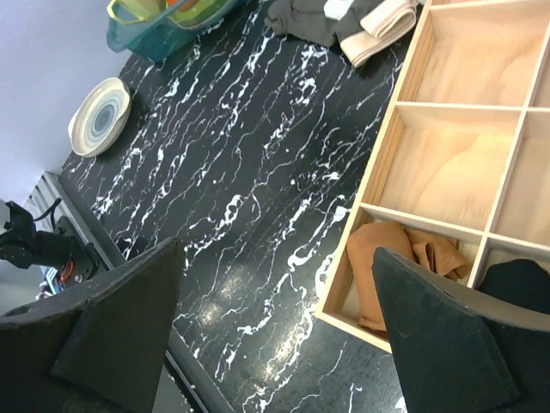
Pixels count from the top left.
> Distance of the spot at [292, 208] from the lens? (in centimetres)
41.9 centimetres.
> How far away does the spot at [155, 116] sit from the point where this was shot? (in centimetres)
64.7 centimetres from the camera.
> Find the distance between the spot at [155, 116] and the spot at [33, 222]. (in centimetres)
Close to 28.0 centimetres.
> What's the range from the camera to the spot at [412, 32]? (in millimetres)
404 millimetres or so.
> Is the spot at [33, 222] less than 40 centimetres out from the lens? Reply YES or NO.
NO
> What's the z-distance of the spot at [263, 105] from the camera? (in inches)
19.7 inches or so.
